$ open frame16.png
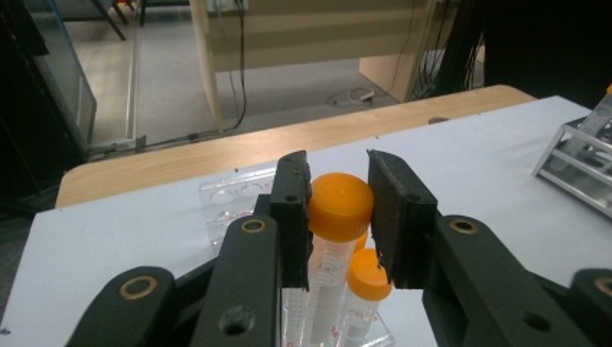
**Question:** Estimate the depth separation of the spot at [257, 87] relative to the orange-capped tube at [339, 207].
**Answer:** 2.031 m.

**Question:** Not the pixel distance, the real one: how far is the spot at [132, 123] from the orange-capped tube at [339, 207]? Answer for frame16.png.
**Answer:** 1.919 m.

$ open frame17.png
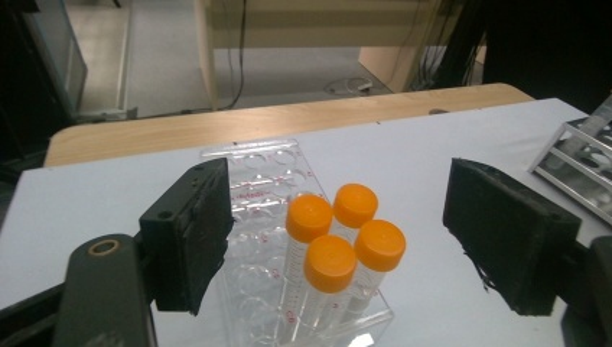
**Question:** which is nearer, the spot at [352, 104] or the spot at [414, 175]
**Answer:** The spot at [414, 175].

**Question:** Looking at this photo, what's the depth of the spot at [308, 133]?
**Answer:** 0.398 m.

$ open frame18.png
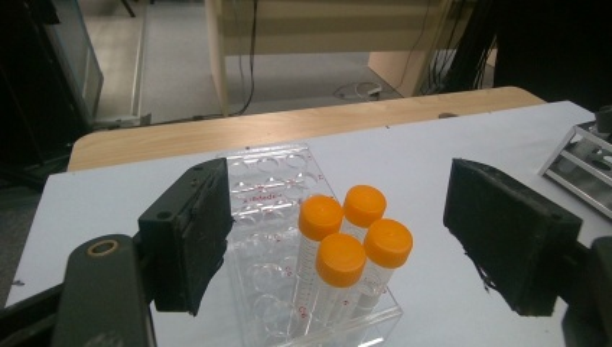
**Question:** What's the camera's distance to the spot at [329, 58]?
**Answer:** 2.433 m.

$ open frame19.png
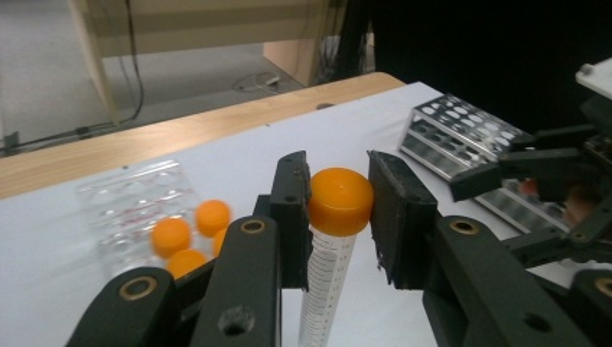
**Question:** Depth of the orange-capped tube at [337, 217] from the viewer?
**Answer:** 0.098 m.

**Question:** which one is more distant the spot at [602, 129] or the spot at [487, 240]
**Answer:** The spot at [602, 129].

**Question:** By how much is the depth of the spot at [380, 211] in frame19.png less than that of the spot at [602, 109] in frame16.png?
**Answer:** 0.222 m.

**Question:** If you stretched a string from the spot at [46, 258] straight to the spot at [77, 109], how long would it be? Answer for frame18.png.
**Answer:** 1.236 m.

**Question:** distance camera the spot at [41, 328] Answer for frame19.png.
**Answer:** 0.230 m.

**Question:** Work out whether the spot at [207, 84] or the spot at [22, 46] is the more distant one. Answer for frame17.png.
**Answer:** The spot at [207, 84].

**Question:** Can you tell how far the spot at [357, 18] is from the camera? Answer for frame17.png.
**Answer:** 1.525 m.

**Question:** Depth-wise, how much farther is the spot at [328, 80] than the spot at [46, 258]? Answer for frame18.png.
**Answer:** 1.883 m.

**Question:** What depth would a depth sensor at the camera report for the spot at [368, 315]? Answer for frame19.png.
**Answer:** 0.274 m.

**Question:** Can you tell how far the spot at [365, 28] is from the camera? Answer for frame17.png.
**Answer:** 1.574 m.

